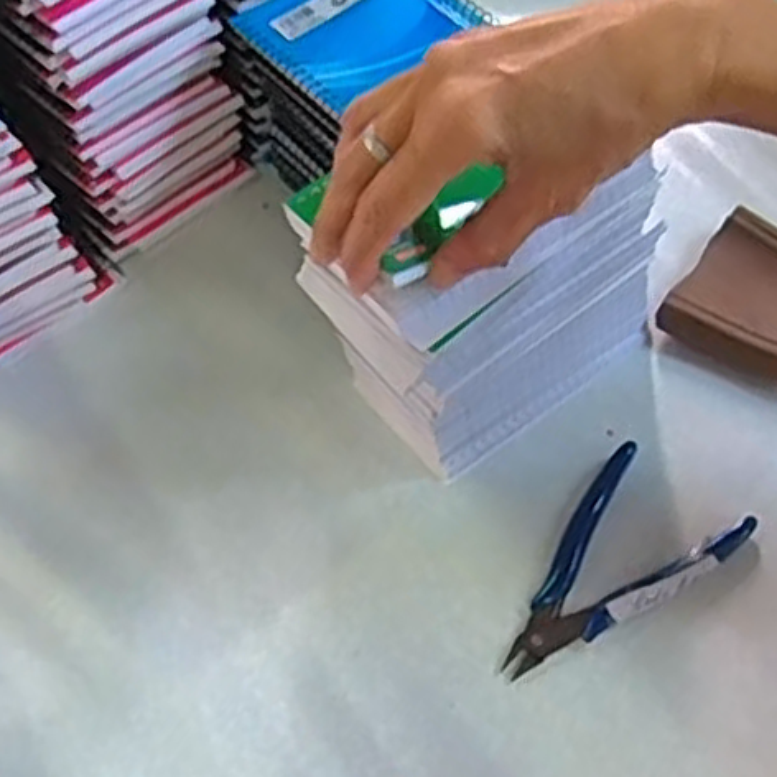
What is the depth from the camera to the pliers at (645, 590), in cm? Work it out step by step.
Edge pixels: (636, 450), (498, 670)
Physical span parallel to the image plane ≈ 11.2 cm
Span in the image = √((636 − 498)² + (670 − 450)²) = 260 px
Focal length ≈ 1010 px
Depth = focal length × physical span ÷ span in the image = 1010 × 11.2 ÷ 260 = 43.5 cm
